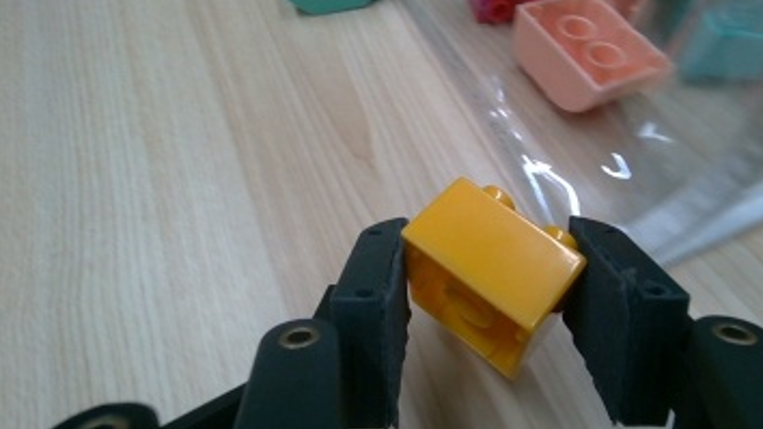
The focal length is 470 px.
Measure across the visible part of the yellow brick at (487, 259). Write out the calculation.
True size ~ 2.7 cm
Edge pixels: (444, 325), (518, 214)
Size in pixels = sqrt((518 - 444)**2 + (325 - 214)**2) = 133 px
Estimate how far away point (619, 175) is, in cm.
15.8
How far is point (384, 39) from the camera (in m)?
0.192
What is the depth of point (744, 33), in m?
0.166
